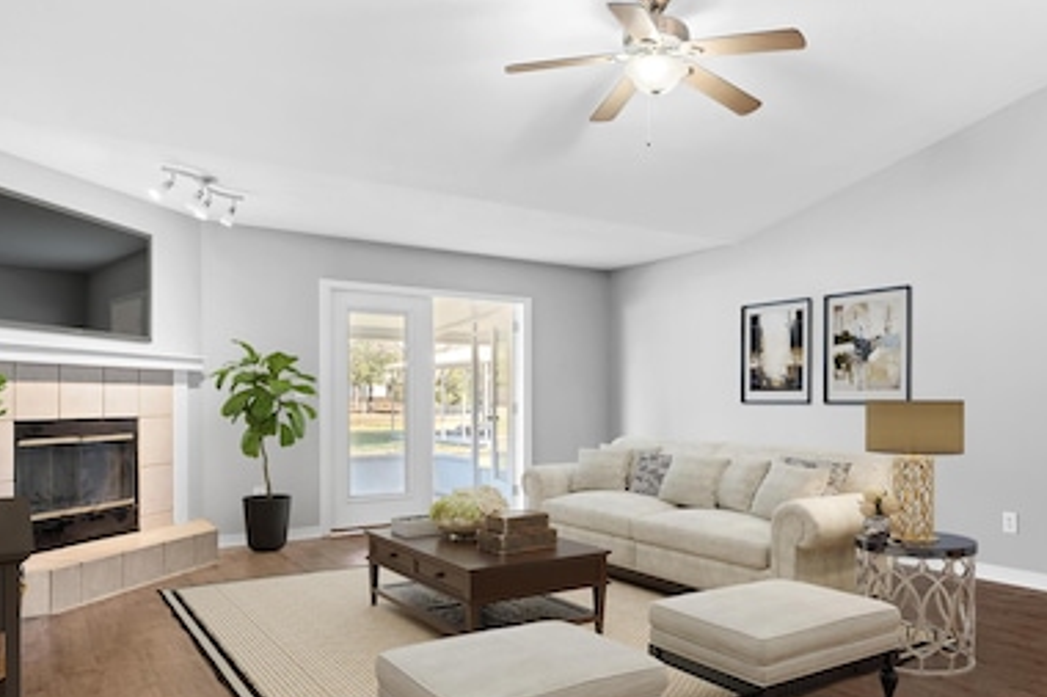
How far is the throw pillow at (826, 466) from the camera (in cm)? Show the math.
Endpoints: (782, 459), (852, 467)
Physical span ≈ 39.1 cm
Span in pixels = √((852 - 782)² + (467 - 459)²) = 70 px
Focal length ≈ 830 px
Depth = focal length × physical span / span in pixels = 830 × 39.1 / 70 = 463.6 cm
